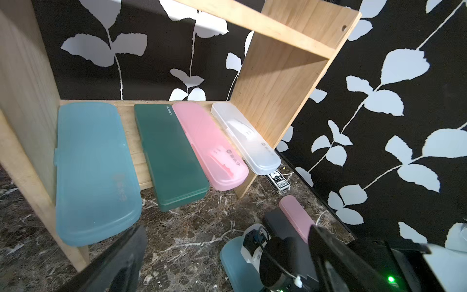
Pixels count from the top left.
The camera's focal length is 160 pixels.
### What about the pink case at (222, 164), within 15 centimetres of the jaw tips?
no

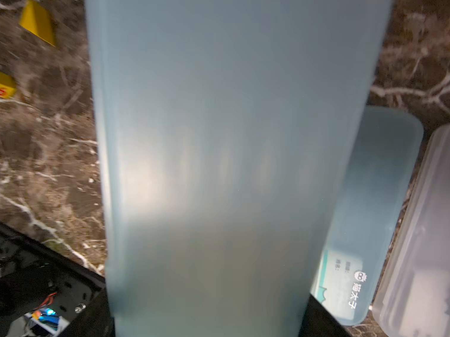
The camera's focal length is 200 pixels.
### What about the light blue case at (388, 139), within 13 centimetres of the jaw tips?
no

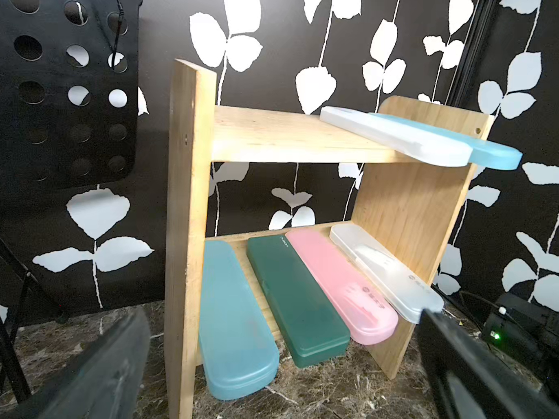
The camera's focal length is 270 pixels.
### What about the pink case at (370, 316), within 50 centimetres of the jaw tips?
yes

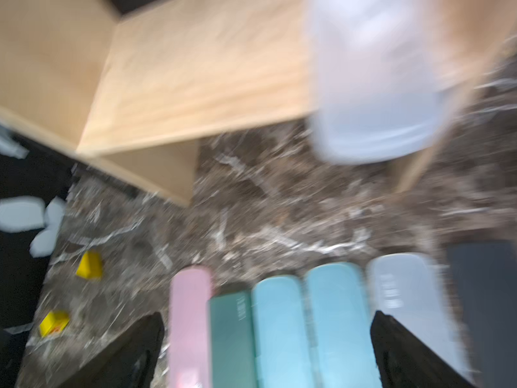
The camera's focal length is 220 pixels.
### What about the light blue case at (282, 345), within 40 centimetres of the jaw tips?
yes

